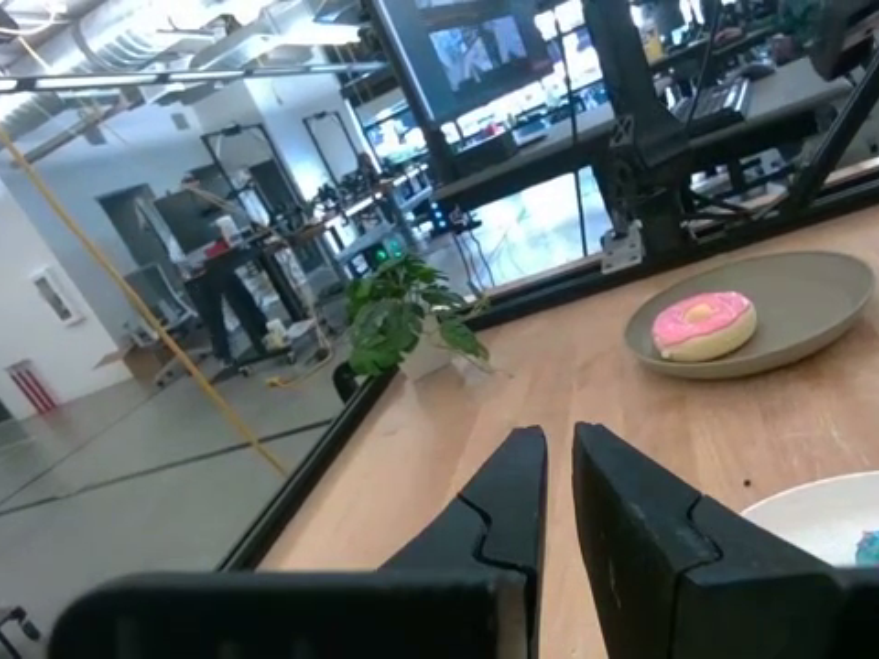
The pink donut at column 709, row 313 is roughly 0.079 meters across.
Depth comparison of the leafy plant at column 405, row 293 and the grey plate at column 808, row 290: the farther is the leafy plant.
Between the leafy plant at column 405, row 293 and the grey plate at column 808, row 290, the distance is 0.402 meters.
